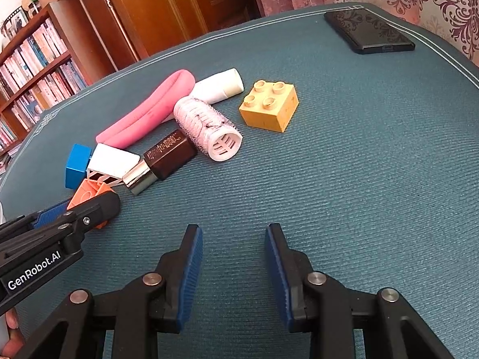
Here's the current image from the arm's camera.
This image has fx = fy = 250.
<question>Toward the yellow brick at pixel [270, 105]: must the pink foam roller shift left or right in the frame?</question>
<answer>Right.</answer>
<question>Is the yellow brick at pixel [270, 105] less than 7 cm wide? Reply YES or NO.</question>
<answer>YES.</answer>
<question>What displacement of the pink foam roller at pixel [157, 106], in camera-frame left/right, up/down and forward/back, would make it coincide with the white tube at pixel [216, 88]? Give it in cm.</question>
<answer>Right 5.1 cm, up 1.7 cm and forward 0.5 cm.</answer>
